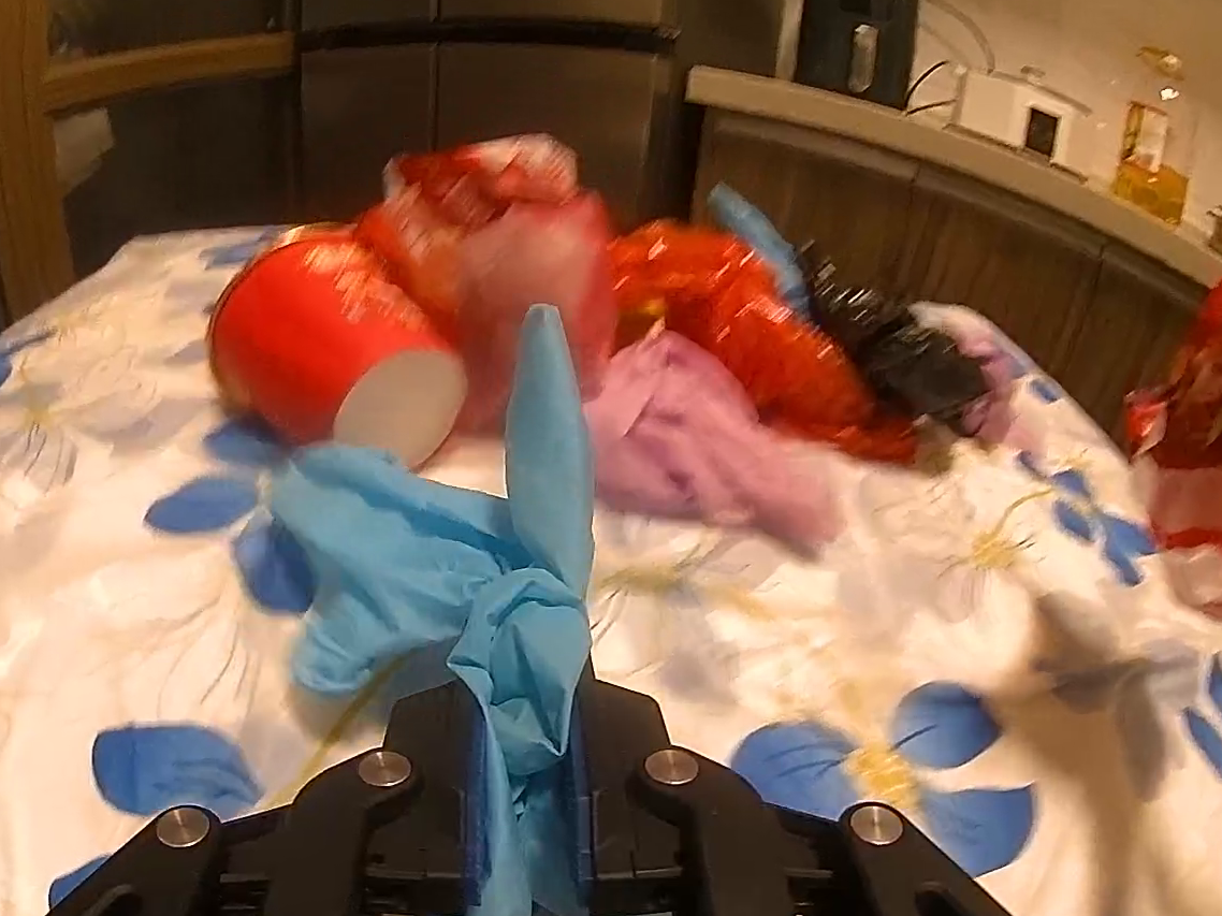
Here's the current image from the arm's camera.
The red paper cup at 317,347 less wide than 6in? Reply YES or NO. YES
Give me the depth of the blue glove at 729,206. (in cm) Around 30.5cm.
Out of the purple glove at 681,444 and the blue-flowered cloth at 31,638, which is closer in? That would be the blue-flowered cloth.
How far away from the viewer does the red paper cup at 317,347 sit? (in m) The camera is 0.195m from the red paper cup at 317,347.
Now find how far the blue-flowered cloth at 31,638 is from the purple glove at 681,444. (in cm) Best guess: 20.9cm.
